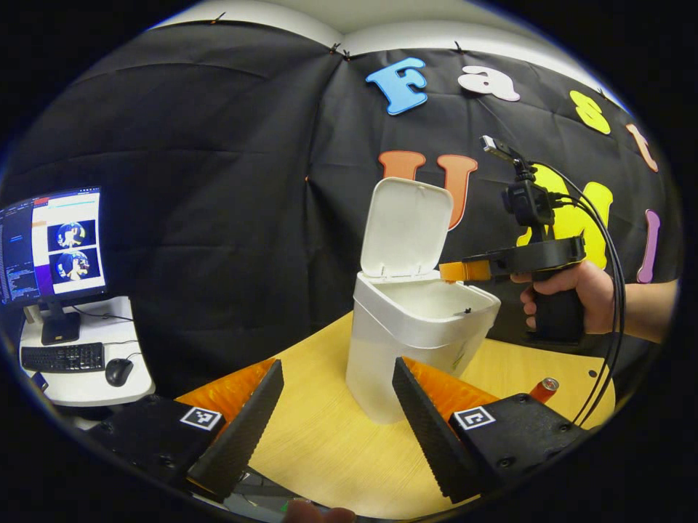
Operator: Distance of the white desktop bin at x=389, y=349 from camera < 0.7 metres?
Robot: yes
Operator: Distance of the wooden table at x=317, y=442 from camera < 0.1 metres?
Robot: no
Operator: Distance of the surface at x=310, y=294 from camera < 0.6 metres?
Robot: no
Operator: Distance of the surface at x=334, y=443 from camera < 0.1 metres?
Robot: no
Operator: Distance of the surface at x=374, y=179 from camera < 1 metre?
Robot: yes
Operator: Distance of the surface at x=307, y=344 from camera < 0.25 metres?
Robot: no
